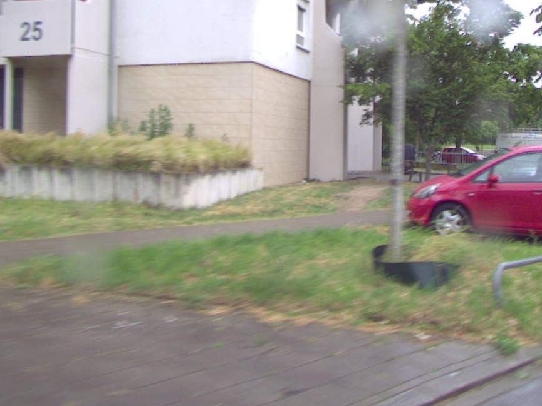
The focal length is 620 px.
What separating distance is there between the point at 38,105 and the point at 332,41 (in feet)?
28.8

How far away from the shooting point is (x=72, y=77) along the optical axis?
48.3 feet

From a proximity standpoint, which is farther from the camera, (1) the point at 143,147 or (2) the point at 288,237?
(1) the point at 143,147

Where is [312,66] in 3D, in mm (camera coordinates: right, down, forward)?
(1318, -4094, 19089)

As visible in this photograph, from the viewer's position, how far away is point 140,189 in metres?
11.9

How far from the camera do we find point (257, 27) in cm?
1501

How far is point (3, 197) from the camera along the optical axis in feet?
41.0

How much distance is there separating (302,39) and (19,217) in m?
11.9

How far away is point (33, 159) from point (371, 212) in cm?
696

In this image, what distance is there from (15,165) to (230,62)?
5472 mm

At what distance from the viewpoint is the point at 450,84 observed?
17515mm

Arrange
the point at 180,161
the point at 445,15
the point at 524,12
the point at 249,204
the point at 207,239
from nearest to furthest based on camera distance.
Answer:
the point at 207,239 < the point at 180,161 < the point at 249,204 < the point at 524,12 < the point at 445,15

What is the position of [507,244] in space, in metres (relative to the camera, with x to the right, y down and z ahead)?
(3.16, 0.54, 8.27)

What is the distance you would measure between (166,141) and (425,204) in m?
6.15

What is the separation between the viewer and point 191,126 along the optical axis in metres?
15.7

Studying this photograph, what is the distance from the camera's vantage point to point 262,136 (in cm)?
1571

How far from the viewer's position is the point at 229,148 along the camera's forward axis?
14.1 metres

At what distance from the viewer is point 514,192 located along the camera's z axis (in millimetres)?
9260

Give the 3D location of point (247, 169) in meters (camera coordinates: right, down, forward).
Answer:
(-0.52, -0.73, 14.14)

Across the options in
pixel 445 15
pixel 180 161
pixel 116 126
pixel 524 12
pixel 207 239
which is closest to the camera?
pixel 207 239

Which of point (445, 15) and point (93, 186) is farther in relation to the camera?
point (445, 15)

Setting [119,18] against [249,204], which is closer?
[249,204]

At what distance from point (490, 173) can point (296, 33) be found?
31.8 feet
